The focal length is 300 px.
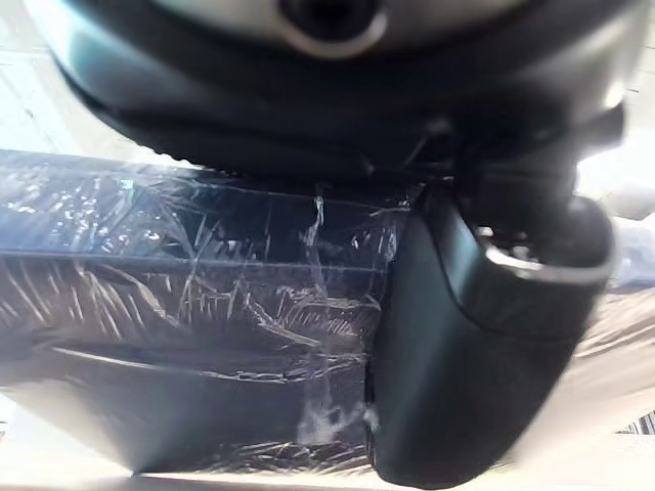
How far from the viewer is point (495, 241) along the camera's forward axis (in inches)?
1.93

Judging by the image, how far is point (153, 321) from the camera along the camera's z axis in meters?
0.08

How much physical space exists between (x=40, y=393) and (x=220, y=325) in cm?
7.7

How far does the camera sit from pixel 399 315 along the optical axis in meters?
0.06

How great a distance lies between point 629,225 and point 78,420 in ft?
0.65

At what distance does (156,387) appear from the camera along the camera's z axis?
3.89 inches

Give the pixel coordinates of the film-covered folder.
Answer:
(206, 308)

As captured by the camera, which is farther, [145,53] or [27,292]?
[27,292]

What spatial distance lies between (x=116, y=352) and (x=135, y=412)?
4.7 cm

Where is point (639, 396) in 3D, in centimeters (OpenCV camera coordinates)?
(11.9, 5.4, 11.8)

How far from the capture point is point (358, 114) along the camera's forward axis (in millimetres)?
51

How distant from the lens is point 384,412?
0.07 m

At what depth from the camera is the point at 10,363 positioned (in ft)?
0.28

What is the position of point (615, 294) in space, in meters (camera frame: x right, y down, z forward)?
(0.072, 0.009, 0.079)

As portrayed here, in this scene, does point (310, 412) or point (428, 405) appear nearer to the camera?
point (428, 405)

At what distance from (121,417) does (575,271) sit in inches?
5.99

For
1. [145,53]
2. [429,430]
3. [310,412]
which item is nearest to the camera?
[145,53]

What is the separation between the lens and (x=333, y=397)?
9.8 cm
